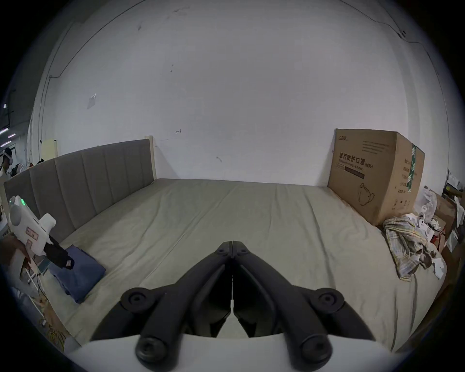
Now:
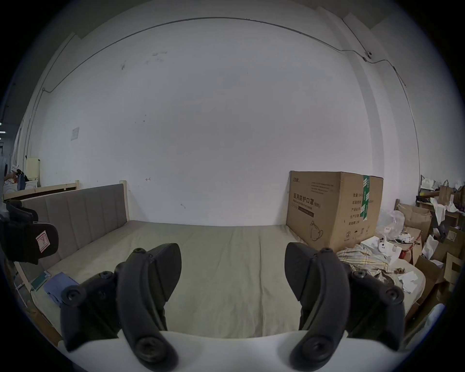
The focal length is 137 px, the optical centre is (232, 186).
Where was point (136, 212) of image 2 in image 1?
[164, 170]
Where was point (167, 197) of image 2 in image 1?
[201, 150]
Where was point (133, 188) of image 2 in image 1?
[161, 143]
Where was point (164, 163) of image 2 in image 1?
[197, 112]
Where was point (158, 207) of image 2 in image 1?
[190, 162]
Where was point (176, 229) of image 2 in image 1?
[211, 184]
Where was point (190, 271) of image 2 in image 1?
[238, 230]
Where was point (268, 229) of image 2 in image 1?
[311, 189]
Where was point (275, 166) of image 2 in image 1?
[321, 120]
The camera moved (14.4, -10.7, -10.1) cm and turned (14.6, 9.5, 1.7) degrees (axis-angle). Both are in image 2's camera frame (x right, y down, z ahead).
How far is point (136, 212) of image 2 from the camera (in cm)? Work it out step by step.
Same point in image 1: (164, 170)
Lens distortion: too large to triangulate
Estimated depth ≈ 108.0 cm
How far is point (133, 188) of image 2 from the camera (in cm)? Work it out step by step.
Same point in image 1: (161, 143)
Lens distortion: too large to triangulate
Estimated depth ≈ 105.9 cm
